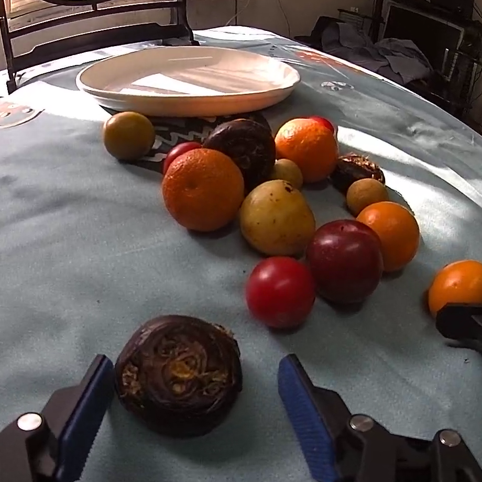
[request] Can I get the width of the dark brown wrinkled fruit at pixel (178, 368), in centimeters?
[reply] 4.2
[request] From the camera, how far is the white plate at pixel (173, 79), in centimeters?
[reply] 35.2
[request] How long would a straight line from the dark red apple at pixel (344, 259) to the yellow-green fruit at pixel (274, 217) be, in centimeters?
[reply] 3.9
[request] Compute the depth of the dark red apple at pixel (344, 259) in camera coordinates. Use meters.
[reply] 0.125
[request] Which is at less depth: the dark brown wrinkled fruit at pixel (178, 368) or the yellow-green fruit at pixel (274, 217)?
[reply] dark brown wrinkled fruit
